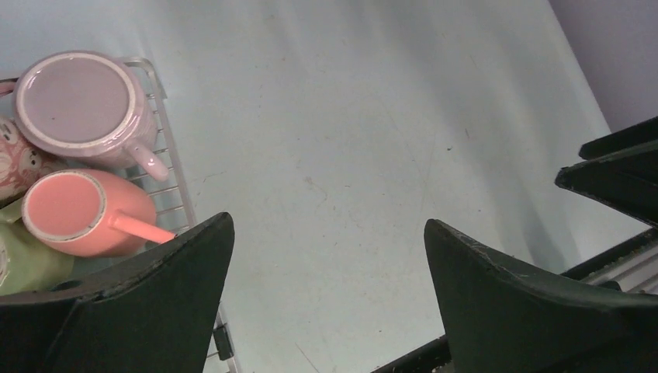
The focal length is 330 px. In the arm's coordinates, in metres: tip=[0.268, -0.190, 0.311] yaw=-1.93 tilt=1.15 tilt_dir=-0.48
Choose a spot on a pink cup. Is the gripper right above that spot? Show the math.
Pink cup: pixel (90, 217)
Spot straight below the gripper: (271, 258)
Error right in the image ≈ -0.156 m
Error up in the image ≈ 0.025 m
Image right, in the arm's axes = (cos(yaw), sin(yaw)) = (cos(-1.93), sin(-1.93)) = (-0.352, -0.936)
Image up, in the arm's axes = (-sin(yaw), cos(yaw)) = (0.936, -0.352)
Move = error right * image right + error up * image up = -0.156 * (-0.352, -0.936) + 0.025 * (0.936, -0.352) = (0.078, 0.137) m
New position = tip + move = (0.268, -0.190) + (0.078, 0.137) = (0.346, -0.053) m
Distance to move = sqrt(0.078^2 + 0.137^2) = 0.158 m
Lined up (within 0.02 m)? 0.158 >= 0.02, so no
